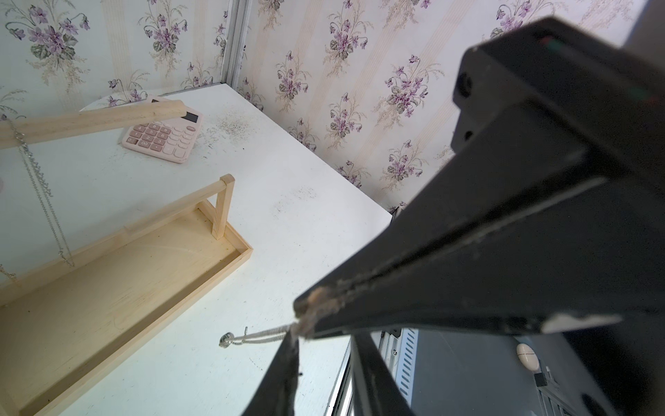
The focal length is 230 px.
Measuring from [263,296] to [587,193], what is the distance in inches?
17.72

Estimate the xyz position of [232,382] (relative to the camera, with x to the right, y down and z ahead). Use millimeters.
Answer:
(-140, 241, 339)

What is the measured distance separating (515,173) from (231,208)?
0.53 meters

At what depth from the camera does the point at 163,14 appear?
0.54 metres

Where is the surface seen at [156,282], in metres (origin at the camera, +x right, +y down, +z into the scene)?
(-0.270, 0.114, 0.366)

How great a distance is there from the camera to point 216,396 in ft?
1.06

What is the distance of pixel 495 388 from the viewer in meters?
0.54

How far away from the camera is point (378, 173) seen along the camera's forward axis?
2.619 feet

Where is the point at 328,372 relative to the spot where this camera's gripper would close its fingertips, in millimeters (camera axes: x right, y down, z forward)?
(0, 222, 310)

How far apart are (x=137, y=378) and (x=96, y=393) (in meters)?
0.04

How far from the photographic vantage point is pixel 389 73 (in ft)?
2.11

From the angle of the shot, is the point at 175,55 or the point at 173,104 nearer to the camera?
the point at 173,104

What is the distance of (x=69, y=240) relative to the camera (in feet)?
1.15

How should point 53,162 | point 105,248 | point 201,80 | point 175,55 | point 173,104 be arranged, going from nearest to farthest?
point 173,104, point 105,248, point 53,162, point 175,55, point 201,80

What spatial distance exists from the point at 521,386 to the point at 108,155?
3.476ft

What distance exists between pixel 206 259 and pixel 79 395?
0.20m

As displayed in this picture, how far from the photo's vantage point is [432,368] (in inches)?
19.63

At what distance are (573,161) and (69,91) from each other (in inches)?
29.31

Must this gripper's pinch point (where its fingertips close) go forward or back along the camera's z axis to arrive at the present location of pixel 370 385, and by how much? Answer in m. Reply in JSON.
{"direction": "back", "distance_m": 0.029}

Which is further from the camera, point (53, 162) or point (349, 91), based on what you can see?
point (349, 91)

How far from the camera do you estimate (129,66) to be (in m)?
0.54

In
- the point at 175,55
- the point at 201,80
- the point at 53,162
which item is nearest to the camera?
the point at 53,162

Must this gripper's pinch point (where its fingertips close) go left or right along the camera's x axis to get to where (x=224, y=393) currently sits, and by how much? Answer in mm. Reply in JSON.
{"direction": "left", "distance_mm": 146}

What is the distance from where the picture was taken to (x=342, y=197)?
0.71m

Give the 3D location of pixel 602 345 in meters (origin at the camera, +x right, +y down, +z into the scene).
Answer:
(0.078, 0.037, 0.066)

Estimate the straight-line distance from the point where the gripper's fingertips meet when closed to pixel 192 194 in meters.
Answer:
0.30

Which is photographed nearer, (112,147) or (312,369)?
(312,369)
